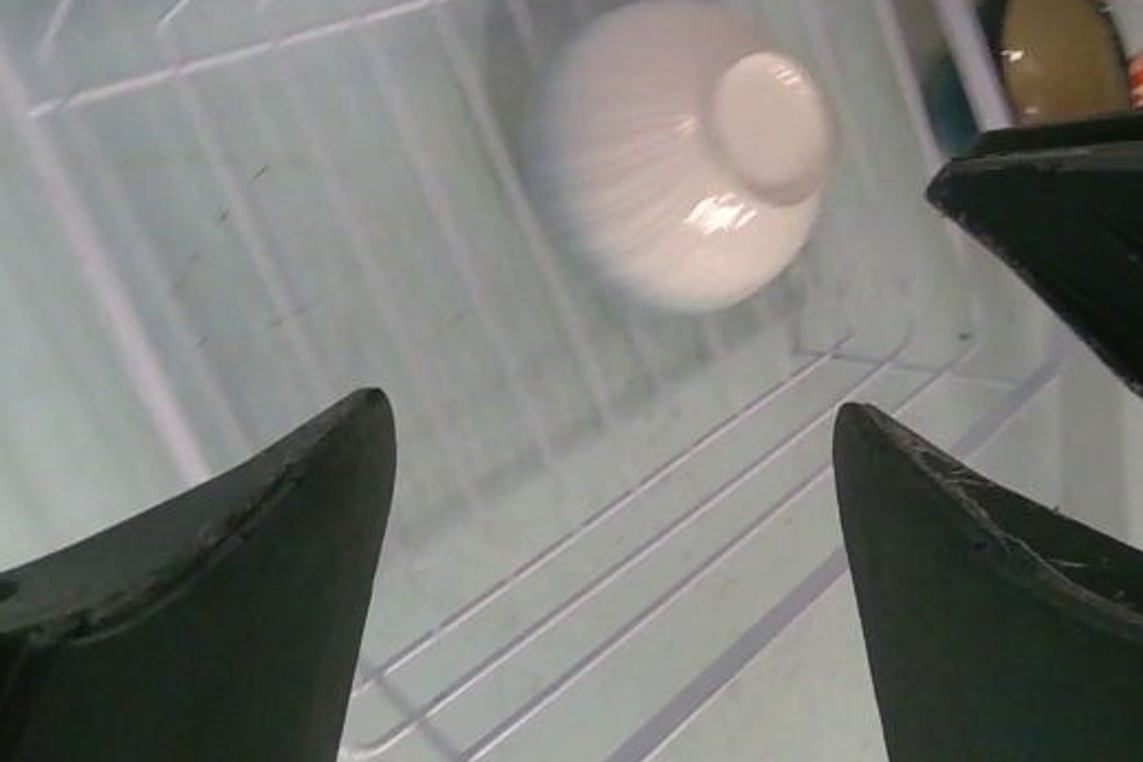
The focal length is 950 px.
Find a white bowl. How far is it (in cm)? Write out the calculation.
Position in the image: (677, 124)
Opposite edges: (559, 60), (798, 248)
Size in pixels = √((798 - 559)² + (248 - 60)²) = 304 px
Physical size ≈ 10.4 cm
Depth = focal length · physical size / size in pixels = 950 · 10.4 / 304 = 32.5 cm
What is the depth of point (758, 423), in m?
0.42
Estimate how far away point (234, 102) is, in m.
0.30
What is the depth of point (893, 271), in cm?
48.5
